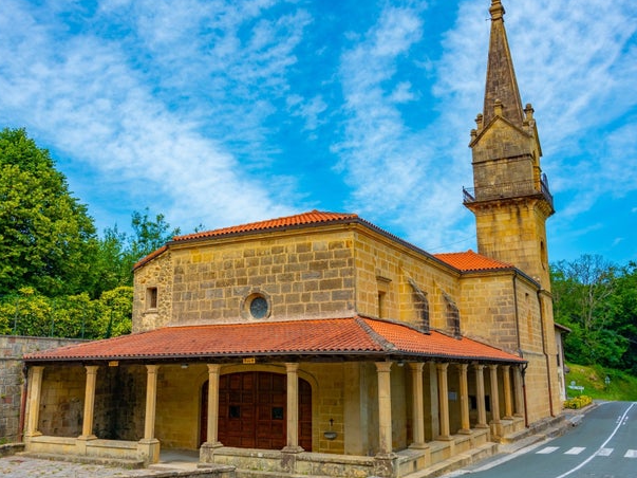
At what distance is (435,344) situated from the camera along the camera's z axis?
56.8 feet

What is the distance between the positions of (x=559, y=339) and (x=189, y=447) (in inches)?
1316

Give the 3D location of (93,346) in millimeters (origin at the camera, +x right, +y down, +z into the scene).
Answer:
(-7251, 3458, 17866)

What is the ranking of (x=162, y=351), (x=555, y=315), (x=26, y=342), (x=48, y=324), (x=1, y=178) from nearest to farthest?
(x=162, y=351) < (x=26, y=342) < (x=48, y=324) < (x=1, y=178) < (x=555, y=315)

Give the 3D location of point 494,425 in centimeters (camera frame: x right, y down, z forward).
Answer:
(653, 691, 2061)

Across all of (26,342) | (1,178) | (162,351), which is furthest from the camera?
(1,178)

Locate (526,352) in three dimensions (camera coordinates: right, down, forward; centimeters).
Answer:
(948, 518, 2540)

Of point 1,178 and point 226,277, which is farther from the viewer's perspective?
point 1,178

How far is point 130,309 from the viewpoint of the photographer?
30.8 meters

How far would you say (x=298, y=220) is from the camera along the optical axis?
18424 mm

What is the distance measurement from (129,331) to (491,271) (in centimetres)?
1858

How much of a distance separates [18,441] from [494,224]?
23.8 meters

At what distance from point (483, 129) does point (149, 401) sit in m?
23.1

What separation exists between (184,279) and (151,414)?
553cm

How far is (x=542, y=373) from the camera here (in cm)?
2790

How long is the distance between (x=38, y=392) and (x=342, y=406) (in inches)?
383

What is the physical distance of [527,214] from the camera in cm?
2927

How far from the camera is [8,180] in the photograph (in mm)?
28473

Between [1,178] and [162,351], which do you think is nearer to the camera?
[162,351]

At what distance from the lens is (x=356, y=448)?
15.3 m

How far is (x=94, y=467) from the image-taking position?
14.5 metres

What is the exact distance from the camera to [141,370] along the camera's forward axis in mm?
20374
